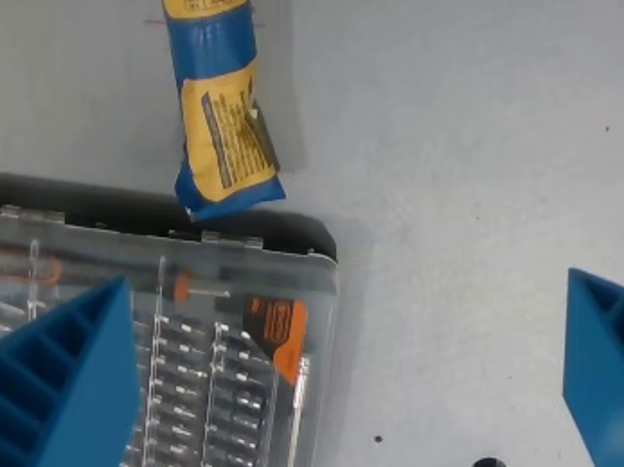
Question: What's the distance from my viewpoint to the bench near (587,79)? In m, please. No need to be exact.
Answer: approx. 0.43 m

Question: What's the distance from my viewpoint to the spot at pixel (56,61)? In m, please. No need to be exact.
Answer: approx. 0.43 m

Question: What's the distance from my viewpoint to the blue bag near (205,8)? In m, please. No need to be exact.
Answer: approx. 0.39 m

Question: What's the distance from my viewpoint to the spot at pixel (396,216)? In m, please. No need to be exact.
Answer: approx. 0.45 m

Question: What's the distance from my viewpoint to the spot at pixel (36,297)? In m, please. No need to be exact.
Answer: approx. 0.45 m

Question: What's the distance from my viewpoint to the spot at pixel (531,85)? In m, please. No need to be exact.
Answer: approx. 0.43 m

